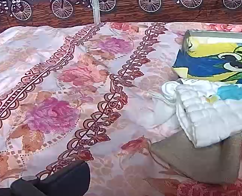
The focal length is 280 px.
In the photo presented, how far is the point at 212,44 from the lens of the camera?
621mm

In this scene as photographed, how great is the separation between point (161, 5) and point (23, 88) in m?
0.836

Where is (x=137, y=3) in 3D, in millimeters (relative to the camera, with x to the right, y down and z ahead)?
(61, -409, 1159)

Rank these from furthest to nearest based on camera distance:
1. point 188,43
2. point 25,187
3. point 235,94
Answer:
point 188,43
point 235,94
point 25,187

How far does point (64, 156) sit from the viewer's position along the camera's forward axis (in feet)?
1.155

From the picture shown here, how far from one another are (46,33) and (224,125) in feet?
1.941

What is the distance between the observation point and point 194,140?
32.6 centimetres

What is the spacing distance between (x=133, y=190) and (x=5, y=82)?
374 mm

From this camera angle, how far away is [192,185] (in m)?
0.294

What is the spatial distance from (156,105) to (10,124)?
0.233m

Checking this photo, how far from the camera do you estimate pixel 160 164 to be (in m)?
0.327

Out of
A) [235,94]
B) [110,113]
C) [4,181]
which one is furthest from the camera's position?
[110,113]

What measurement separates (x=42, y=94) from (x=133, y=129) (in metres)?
0.188

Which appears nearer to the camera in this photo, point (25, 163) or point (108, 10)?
point (25, 163)

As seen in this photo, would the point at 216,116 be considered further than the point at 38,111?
No

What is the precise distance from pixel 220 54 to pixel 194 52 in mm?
57

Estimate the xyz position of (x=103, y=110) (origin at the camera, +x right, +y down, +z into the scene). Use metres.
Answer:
(-0.027, 0.019, 0.432)

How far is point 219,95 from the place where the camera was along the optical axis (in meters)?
0.355

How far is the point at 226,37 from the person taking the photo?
628mm

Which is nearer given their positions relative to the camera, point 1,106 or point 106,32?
point 1,106

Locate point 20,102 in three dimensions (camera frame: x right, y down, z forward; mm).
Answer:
(-177, 8, 468)

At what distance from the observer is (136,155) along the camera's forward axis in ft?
1.130

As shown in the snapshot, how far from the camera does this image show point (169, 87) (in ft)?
1.305
